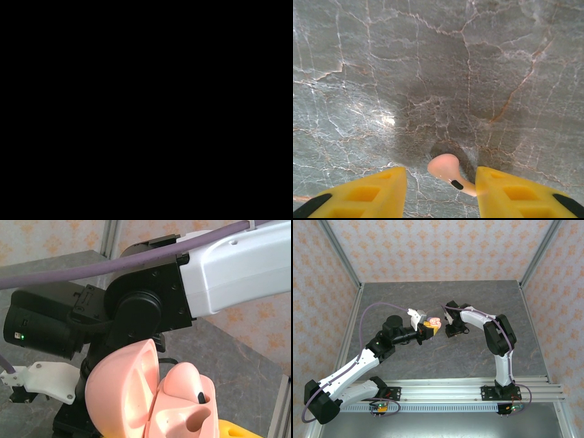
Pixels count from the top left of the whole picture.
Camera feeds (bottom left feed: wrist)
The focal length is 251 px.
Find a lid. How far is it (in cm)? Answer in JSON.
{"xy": [121, 394], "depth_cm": 5.9}
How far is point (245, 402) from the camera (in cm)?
53.7
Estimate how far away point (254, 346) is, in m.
0.762
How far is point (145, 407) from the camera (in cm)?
7.4
